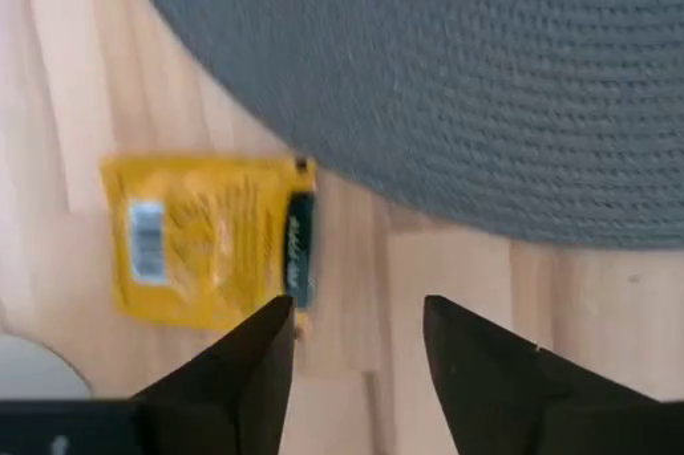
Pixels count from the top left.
The end effector reaches the yellow packet at pixel (210, 211) with its fingertips after moving 4.8 cm to the left, 1.5 cm up and 4.5 cm forward.
Reaching the barcode at pixel (146, 211) means the fingers travel 7.1 cm to the left, 1.5 cm up and 4.7 cm forward.
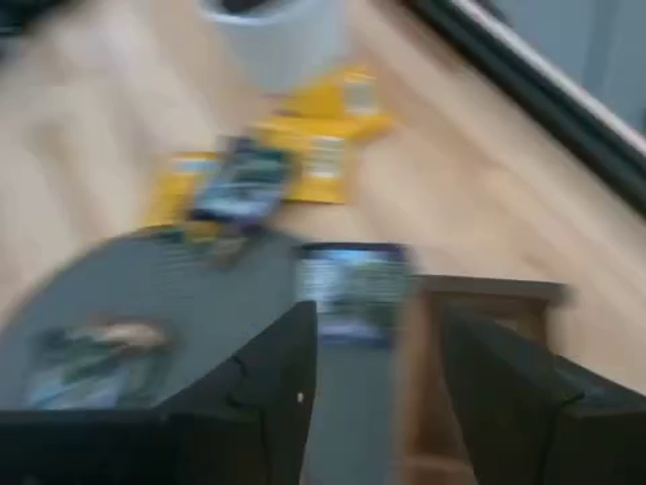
The end effector reaches the yellow packet at pixel (315, 139) with its fingertips after moving 2.9 cm to the left, 1.6 cm up and 22.6 cm forward.
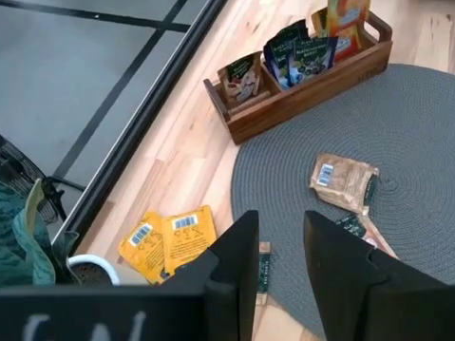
The end effector reaches the white pot at pixel (123, 275) with its fingertips after moving 14.2 cm to the left, 14.7 cm down and 15.7 cm forward.
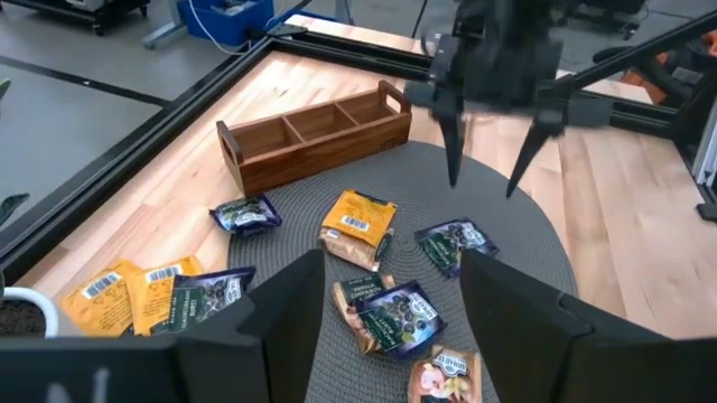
The end effector reaches the yellow packet at pixel (95, 306) with its fingertips after moving 24.4 cm to the left, 13.6 cm down and 16.8 cm forward.
